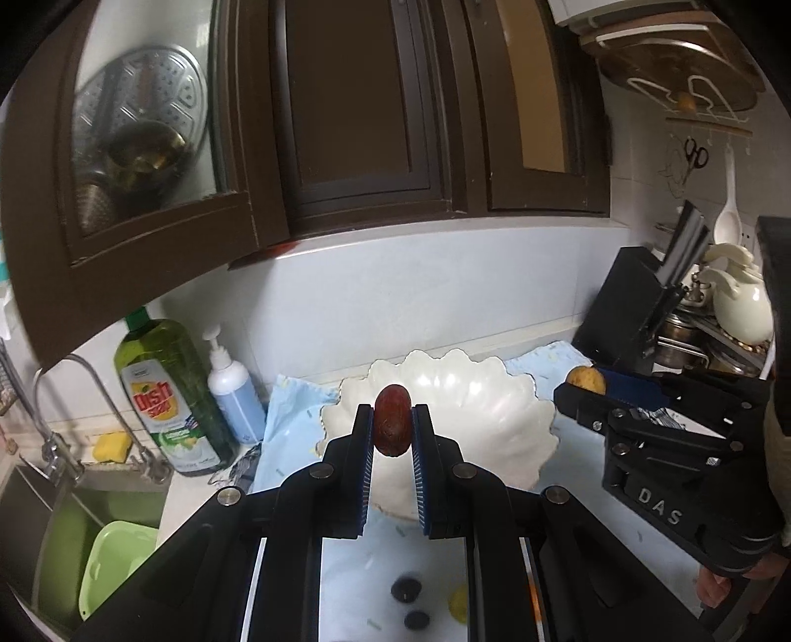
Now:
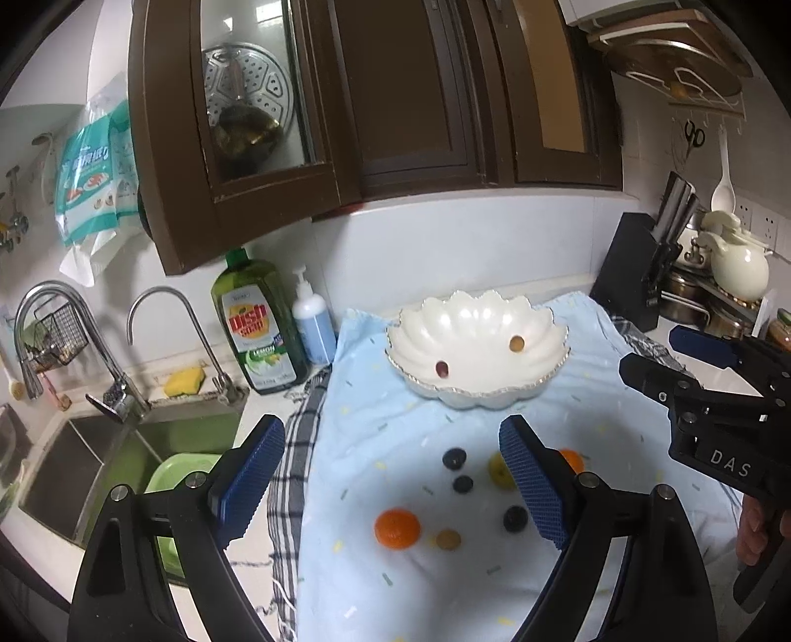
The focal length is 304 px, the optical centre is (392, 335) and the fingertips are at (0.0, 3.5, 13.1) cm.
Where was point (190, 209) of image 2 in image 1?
[41, 282]
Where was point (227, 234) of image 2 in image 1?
[93, 307]
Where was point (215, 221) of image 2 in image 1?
[74, 292]
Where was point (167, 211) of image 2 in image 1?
[14, 282]
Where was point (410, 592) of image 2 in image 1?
out of view
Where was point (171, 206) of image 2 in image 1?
[19, 280]
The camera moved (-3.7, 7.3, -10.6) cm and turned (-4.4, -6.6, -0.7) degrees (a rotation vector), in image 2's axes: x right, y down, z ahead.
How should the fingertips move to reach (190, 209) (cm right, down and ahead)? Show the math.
In image 1: (41, 282)
Lens distortion: too large to triangulate
Depth ~ 22.8 cm
Right of the camera ~ -19.5 cm
Down from the camera ~ -12.2 cm
From the fingertips = (right, down, depth) - fingertips = (-19.5, -12.2, 22.8) - (0.0, 3.5, 13.1) = (-19.5, -15.7, 9.7) cm
Between the fingers? no
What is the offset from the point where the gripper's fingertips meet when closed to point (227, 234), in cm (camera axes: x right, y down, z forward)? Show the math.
In image 1: (93, 307)
Lens distortion: too large to triangulate
Depth ~ 27.6 cm
Right of the camera ~ -17.4 cm
Down from the camera ~ -10.8 cm
From the fingertips = (right, down, depth) - fingertips = (-17.4, -10.8, 27.6) - (0.0, 3.5, 13.1) = (-17.4, -14.3, 14.5) cm
Between the fingers? no
